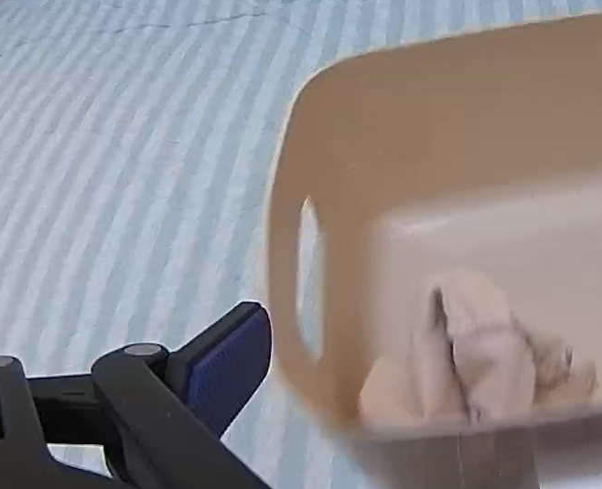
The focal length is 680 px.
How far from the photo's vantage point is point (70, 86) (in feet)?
1.820

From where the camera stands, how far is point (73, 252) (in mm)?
427

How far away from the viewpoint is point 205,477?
73 millimetres

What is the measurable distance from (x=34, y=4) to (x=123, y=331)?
470mm

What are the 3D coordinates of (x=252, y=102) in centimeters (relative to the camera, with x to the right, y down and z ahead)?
(-3.6, -10.0, 48.5)

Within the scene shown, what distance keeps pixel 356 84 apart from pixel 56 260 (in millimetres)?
229

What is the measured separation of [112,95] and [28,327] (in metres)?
0.216

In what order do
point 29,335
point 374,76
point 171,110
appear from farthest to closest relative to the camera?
point 171,110, point 29,335, point 374,76

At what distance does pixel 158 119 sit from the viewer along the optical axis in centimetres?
49.4

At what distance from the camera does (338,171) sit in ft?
1.138

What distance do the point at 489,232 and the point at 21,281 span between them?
0.966 ft

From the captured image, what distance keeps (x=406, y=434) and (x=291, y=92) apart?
1.096 ft

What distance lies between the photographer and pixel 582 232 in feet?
1.156

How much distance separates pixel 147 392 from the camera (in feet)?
0.304

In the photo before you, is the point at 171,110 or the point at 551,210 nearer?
the point at 551,210

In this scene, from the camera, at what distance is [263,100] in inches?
18.98

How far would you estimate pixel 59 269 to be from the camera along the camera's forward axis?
16.55 inches

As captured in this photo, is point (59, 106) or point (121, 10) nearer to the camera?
point (59, 106)

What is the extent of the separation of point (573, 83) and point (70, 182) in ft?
1.122

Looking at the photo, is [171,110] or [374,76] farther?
[171,110]

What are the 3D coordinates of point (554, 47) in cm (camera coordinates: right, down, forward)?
(12.5, -9.8, 31.3)

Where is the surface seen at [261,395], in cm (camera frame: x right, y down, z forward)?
(-2.2, 7.5, 33.8)

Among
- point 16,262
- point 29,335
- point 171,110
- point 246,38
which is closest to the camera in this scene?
point 29,335
